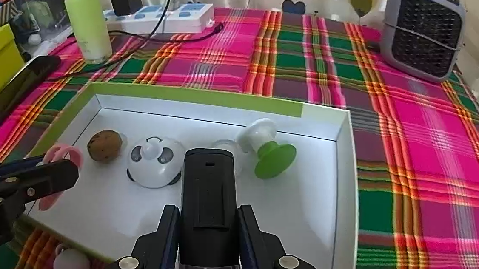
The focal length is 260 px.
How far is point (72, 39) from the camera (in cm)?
44.7
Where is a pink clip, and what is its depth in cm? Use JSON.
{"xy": [56, 152], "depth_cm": 15.3}
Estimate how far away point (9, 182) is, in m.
0.107
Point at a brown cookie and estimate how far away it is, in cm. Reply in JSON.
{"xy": [104, 147], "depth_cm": 19.9}
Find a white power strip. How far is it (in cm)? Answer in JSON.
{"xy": [191, 18], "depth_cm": 35.5}
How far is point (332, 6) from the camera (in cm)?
40.4
